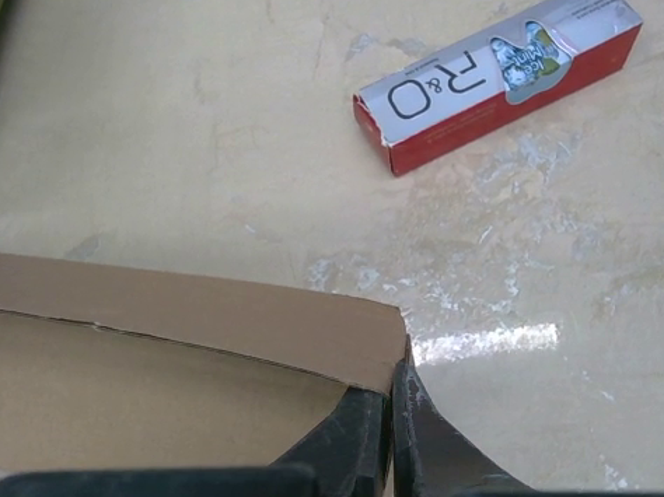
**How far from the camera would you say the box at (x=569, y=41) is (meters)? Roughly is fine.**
Approximately 0.35 m.

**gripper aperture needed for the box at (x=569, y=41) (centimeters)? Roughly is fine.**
Approximately 6 cm.

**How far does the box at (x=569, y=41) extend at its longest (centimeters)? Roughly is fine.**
Approximately 19 cm.

